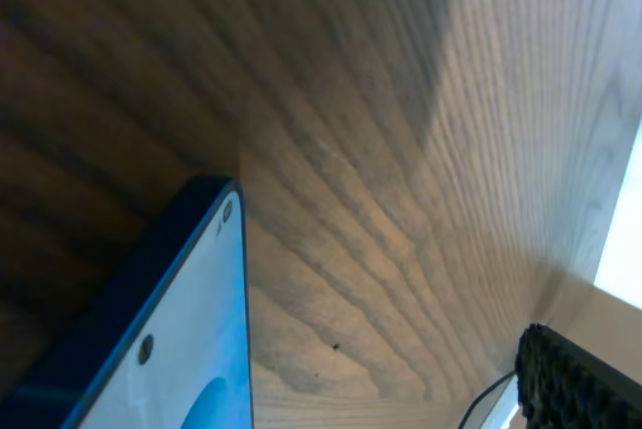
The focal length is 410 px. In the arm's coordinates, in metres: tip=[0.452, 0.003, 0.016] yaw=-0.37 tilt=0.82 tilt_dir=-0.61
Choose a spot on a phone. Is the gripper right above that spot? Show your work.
Phone: pixel (145, 370)
Going straight down, the gripper lands at: (275, 279)
Gap right in the picture ≈ -0.038 m
Gap up in the picture ≈ 0.030 m (as if seen from straight overhead; perspective puts the point's pixel below the landing spot)
Picture right, in the arm's axes = (cos(yaw), sin(yaw)) = (cos(-0.37), sin(-0.37)) = (0.932, -0.362)
Picture up, in the arm's axes = (-sin(yaw), cos(yaw)) = (0.362, 0.932)
Move = gap right × picture right + gap up × picture up = -0.038 × (0.932, -0.362) + 0.030 × (0.362, 0.932) = (-0.025, 0.042) m
Goal = tip + move = (0.452, 0.003) + (-0.025, 0.042) = (0.427, 0.045) m
Distance to move = √((-0.025)² + 0.042²) = 0.049 m
Lined up (within 0.02 m)? 0.049 ≥ 0.02, so no
